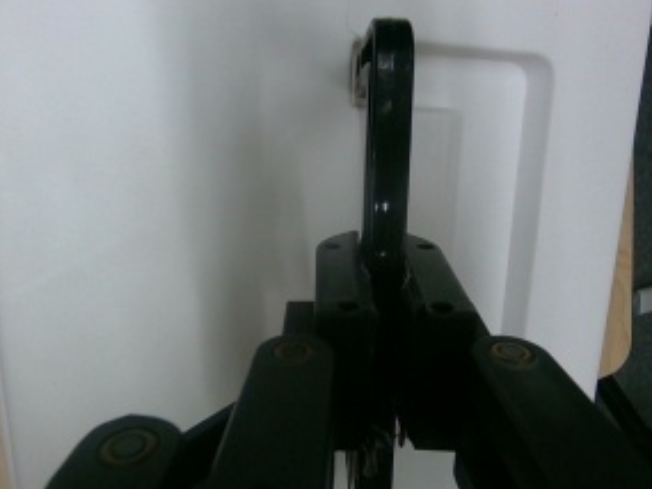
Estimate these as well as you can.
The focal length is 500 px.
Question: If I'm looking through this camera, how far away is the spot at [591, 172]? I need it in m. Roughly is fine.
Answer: Estimated at 0.22 metres.

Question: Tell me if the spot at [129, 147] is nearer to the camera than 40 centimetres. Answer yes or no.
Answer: Yes

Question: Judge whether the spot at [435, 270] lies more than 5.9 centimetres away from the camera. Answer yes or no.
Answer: Yes

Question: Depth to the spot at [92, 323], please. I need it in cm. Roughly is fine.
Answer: About 19 centimetres from the camera.

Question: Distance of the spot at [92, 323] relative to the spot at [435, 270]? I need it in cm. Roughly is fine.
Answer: 15 centimetres or so.

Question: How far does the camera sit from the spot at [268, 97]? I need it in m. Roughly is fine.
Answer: Close to 0.18 metres.

